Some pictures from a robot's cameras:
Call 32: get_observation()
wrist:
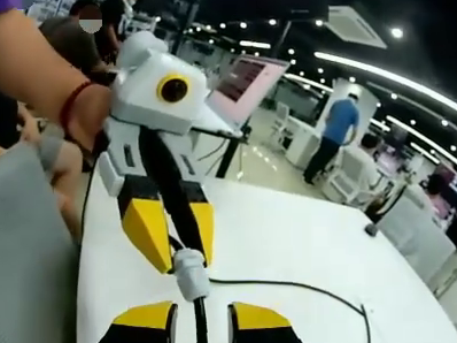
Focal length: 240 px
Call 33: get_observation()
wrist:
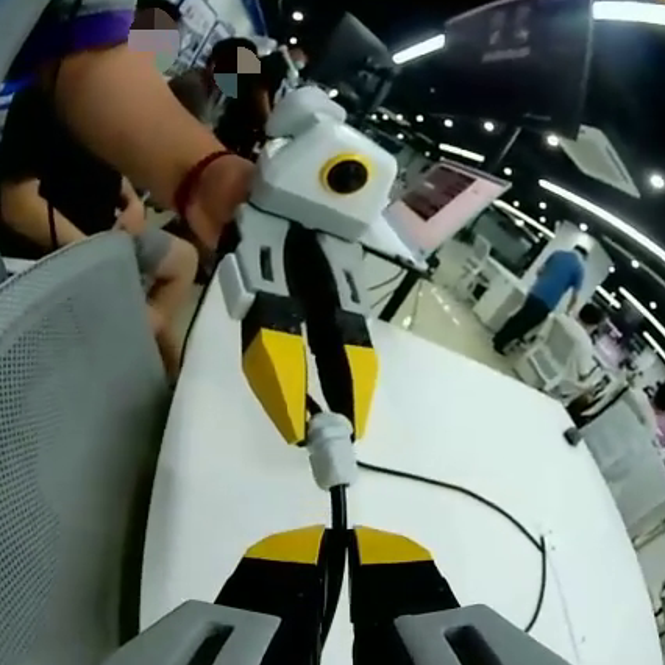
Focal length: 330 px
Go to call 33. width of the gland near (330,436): 0.019 meters.
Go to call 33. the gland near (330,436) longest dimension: 0.032 meters.
